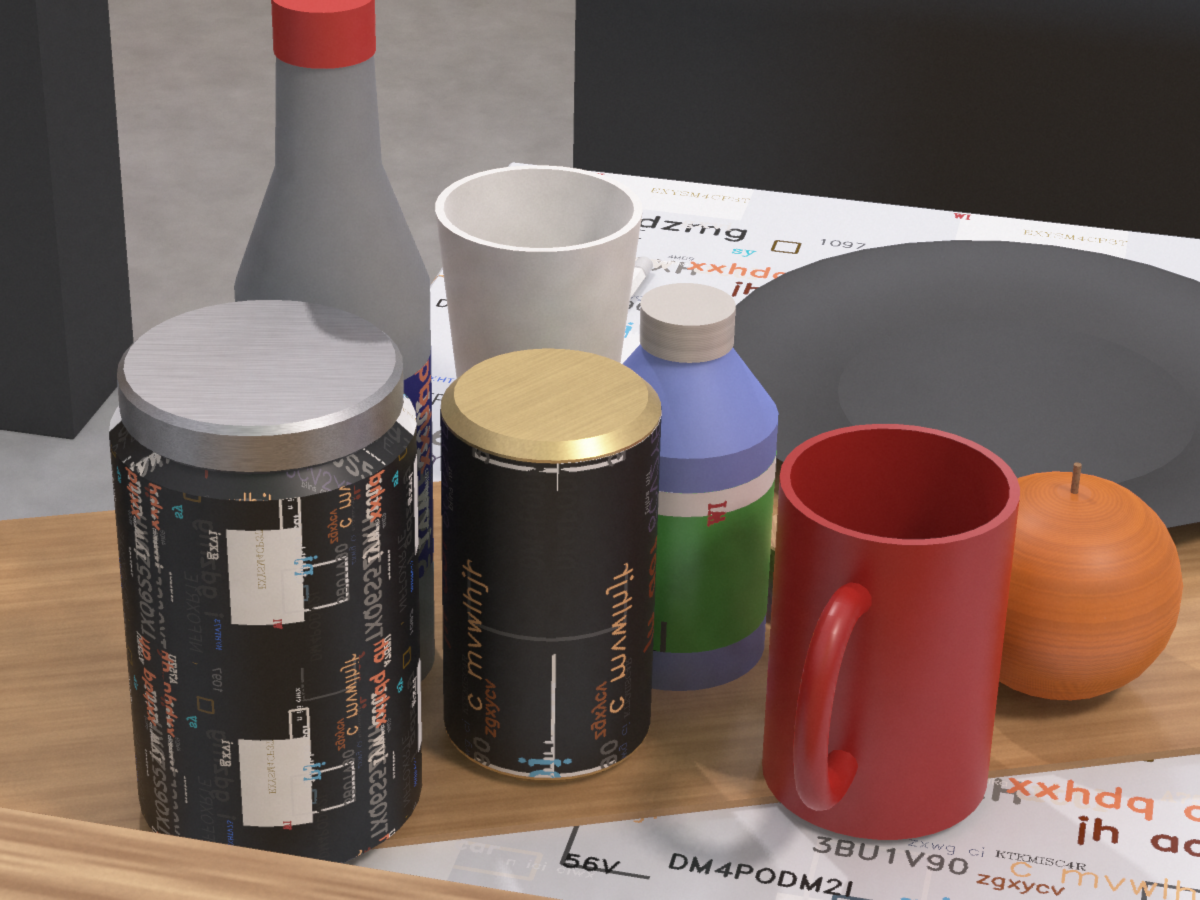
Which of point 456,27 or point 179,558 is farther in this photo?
point 456,27

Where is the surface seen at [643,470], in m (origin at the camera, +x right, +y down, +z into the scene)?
(0.013, 0.006, 0.787)

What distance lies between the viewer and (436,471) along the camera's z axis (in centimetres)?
100.2

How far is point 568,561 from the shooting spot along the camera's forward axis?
2.577ft

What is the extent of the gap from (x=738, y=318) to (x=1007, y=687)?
0.813ft

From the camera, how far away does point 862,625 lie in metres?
0.77

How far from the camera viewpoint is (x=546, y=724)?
81.4 cm

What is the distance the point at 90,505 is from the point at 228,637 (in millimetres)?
1646

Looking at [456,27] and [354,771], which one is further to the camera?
[456,27]

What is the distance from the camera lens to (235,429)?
28.00 inches

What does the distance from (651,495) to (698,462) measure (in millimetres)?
39

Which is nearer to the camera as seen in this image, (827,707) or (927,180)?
(827,707)

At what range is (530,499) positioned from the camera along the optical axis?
775 mm

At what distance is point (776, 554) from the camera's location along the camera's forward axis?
797mm

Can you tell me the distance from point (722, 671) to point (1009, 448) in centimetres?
19.2

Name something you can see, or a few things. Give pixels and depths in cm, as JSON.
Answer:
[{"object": "jar", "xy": [270, 577], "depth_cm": 72.9}, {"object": "mug", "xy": [887, 628], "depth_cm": 77.1}]

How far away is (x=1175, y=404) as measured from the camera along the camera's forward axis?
1.04 metres

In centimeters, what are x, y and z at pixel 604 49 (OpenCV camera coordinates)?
(0.2, -21.1, 140.6)
